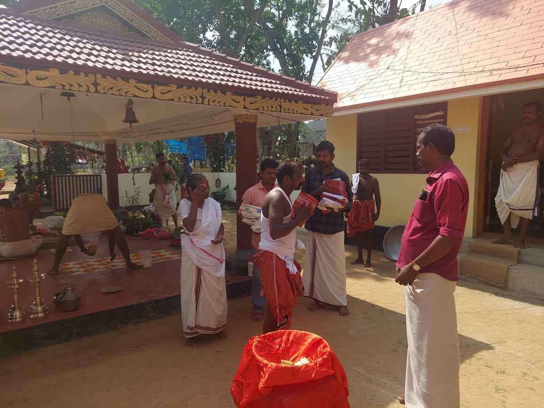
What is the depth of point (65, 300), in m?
3.959
